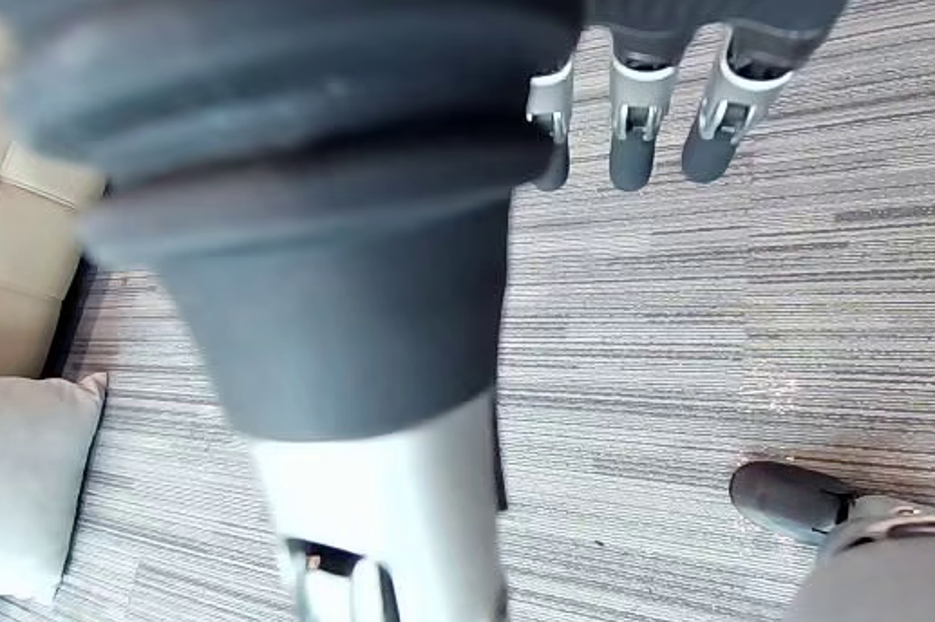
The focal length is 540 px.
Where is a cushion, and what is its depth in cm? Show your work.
Pixel: (42, 420)
Opposite edges: (47, 380), (47, 601)
Span in pixels = 601 - 380 = 221 px
Actual span ≈ 41.2 cm
Distance = focal length · actual span / span in pixels = 540 · 41.2 / 221 = 100.7 cm
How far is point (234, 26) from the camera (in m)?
0.044
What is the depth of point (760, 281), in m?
0.601
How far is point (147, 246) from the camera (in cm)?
5.4
